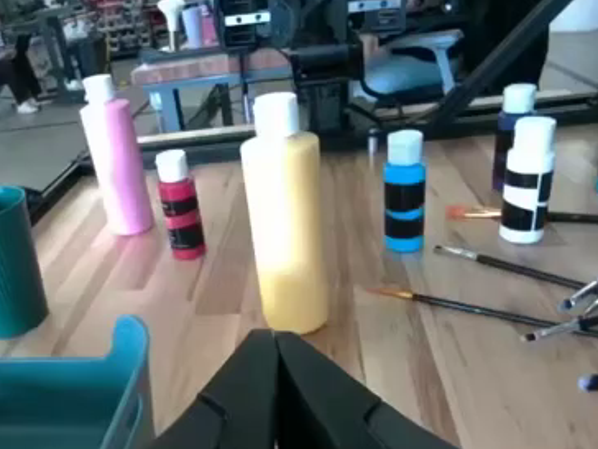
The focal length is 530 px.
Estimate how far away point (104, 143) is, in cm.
53.0
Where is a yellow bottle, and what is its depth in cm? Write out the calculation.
Position in the image: (283, 211)
Edges: (249, 215), (321, 210)
Apparent span = √((321 − 249)² + (215 − 210)²) = 72 px
True span ≈ 4.7 cm
Depth = focal length × true span / apparent span = 530 × 4.7 / 72 = 34.6 cm
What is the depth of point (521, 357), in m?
0.330
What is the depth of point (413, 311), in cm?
38.8
